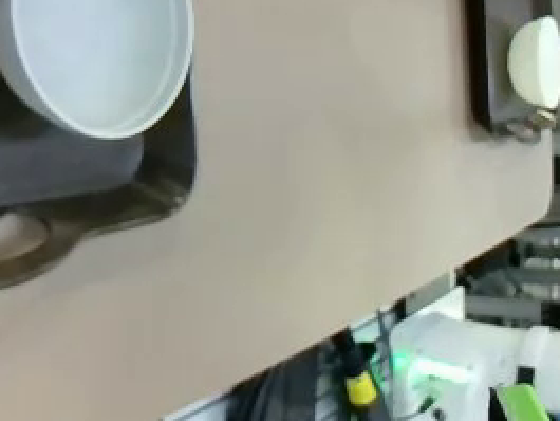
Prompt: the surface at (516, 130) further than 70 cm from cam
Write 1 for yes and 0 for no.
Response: 1

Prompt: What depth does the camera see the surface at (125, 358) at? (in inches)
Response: 18.2 in

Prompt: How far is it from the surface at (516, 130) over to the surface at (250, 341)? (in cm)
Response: 53.0 cm

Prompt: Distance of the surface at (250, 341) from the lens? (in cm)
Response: 55.5 cm

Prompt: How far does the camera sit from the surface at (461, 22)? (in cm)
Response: 83.9 cm

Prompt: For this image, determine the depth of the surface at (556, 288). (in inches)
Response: 104.9 in

